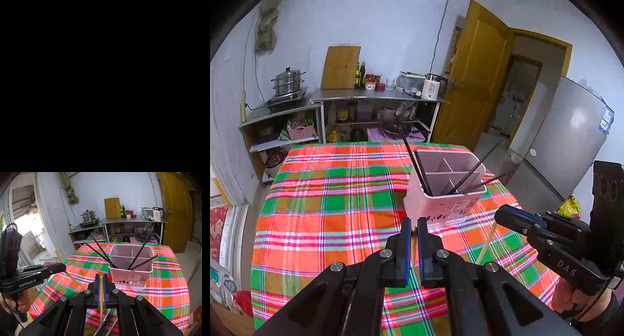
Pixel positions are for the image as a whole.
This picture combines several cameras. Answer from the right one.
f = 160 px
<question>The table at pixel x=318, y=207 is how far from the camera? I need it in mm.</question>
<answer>I'd estimate 309 mm.</answer>
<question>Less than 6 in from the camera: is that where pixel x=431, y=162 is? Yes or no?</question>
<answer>No</answer>
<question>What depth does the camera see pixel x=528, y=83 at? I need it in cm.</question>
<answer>Approximately 225.3 cm.</answer>
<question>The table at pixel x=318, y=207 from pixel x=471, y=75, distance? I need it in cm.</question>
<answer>About 174.4 cm, straight-line.</answer>
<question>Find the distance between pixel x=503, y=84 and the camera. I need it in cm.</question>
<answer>Approximately 253.4 cm.</answer>
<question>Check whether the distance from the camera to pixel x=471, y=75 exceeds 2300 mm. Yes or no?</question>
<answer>No</answer>
